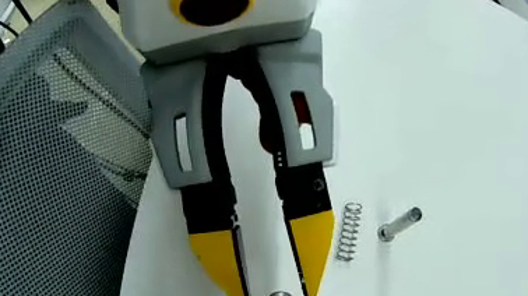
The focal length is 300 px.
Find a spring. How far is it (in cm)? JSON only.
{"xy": [351, 221], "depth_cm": 25.7}
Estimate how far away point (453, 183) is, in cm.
28.6
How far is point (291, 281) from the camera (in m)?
0.23
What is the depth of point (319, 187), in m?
0.13
